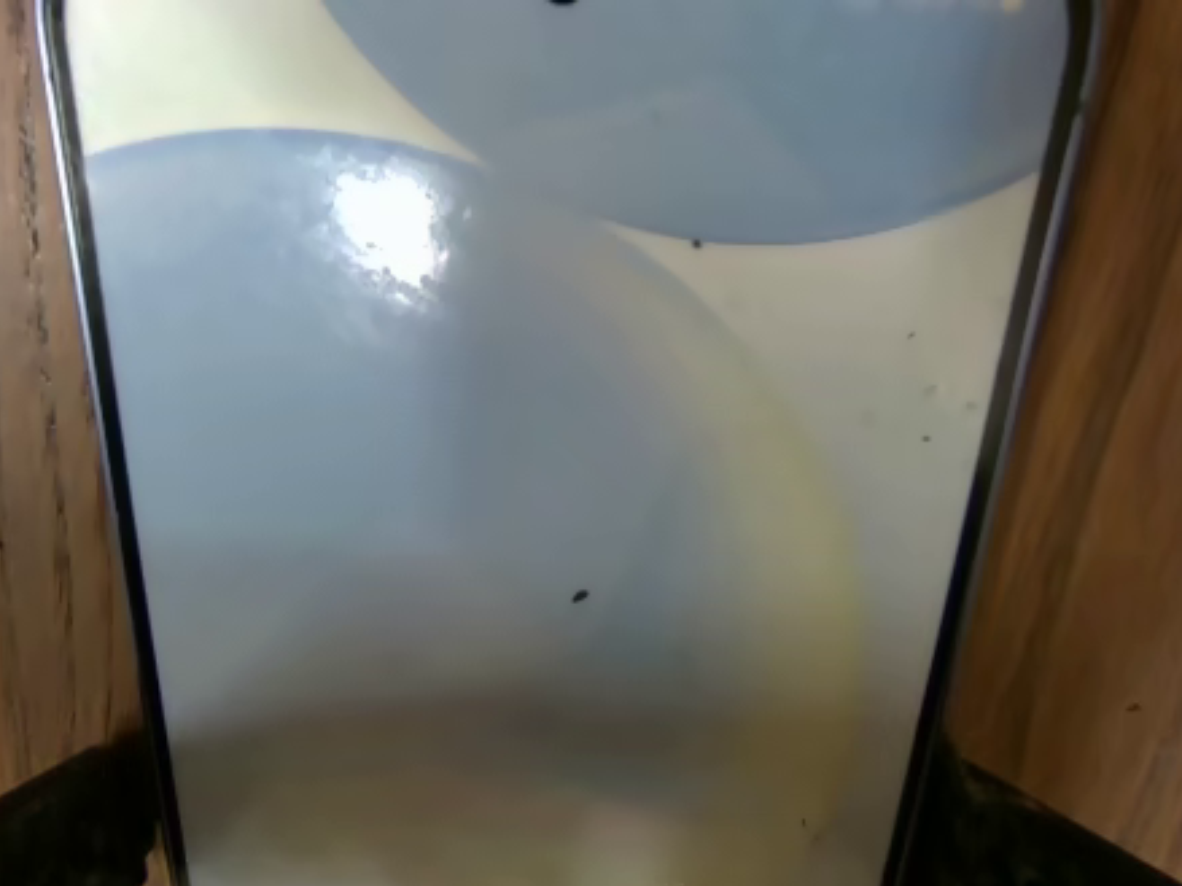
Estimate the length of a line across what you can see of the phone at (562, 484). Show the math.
Real size ≈ 7.9 cm
Edges: (111, 484), (992, 484)
Size in pixels = 992 - 111 = 881 px
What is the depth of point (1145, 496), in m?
0.083
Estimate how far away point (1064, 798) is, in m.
0.096
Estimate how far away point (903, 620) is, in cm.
7.9
